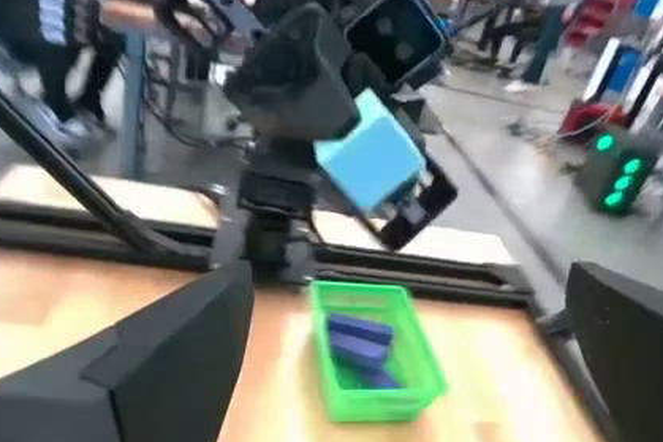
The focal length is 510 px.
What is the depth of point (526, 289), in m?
0.71
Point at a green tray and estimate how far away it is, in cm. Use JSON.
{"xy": [372, 301], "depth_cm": 57.5}
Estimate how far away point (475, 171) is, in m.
3.44
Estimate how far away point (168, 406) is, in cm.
7.6
